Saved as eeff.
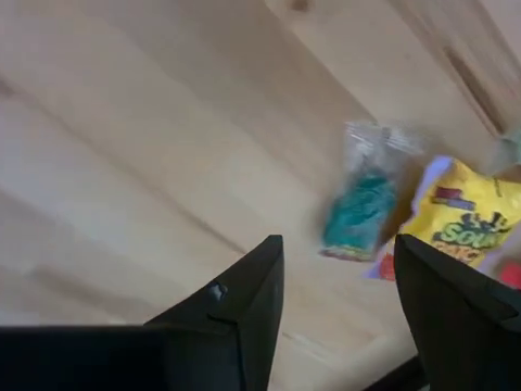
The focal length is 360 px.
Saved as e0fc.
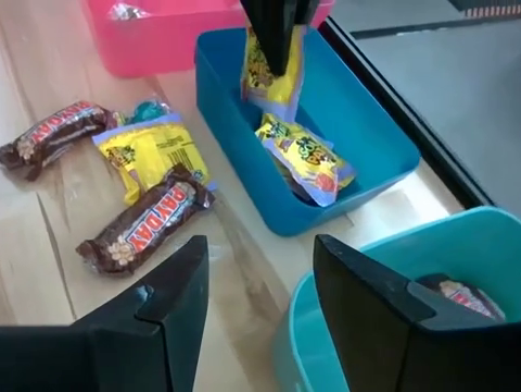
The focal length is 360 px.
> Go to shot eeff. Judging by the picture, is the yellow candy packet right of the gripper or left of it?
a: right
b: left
a: right
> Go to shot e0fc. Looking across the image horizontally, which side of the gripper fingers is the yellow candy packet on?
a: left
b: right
a: left
